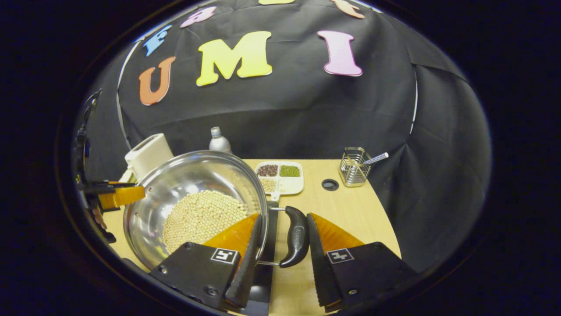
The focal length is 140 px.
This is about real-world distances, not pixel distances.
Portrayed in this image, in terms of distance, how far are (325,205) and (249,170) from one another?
0.251 meters

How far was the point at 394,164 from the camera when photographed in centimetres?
62.6

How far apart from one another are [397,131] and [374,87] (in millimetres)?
279

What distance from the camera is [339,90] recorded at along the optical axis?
470 millimetres

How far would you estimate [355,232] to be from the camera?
0.250 metres

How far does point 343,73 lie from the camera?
42.1cm

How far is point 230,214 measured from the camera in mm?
196

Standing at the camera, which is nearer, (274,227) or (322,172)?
(274,227)

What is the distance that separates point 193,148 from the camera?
64.4cm

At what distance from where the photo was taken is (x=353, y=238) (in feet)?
0.263

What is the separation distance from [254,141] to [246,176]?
0.463 meters

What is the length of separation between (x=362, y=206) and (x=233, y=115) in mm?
616

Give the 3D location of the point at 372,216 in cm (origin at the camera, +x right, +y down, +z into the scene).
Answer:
(23.6, 16.2, 27.8)

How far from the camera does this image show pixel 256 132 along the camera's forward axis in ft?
1.988

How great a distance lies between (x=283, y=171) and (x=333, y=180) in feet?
0.551

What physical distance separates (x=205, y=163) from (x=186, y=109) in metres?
0.508

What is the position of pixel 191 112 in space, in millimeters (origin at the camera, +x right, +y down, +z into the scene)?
(-423, -262, 524)

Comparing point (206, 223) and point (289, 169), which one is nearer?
point (206, 223)

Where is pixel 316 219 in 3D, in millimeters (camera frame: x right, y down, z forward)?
(34, 63, 121)

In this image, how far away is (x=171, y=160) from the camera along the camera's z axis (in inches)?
8.56

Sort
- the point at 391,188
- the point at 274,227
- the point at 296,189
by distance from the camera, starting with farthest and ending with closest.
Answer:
the point at 391,188, the point at 296,189, the point at 274,227

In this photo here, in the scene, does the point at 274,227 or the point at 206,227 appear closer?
the point at 206,227

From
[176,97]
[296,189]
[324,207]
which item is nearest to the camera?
[324,207]
